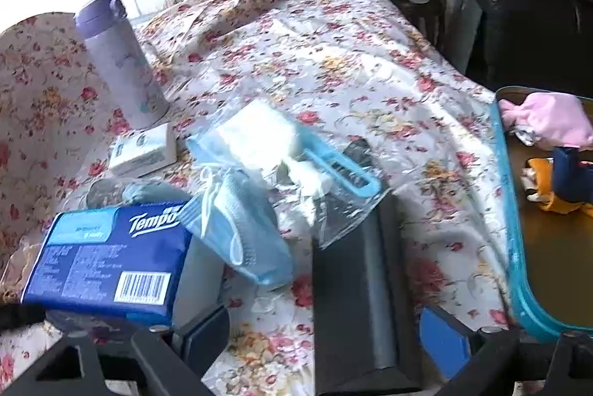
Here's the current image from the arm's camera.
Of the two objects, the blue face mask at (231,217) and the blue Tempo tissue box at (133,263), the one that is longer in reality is the blue Tempo tissue box.
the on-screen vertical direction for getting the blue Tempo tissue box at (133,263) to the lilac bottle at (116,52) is up
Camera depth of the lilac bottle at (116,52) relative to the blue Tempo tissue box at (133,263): farther.
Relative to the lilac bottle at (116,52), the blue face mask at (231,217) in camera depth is closer.
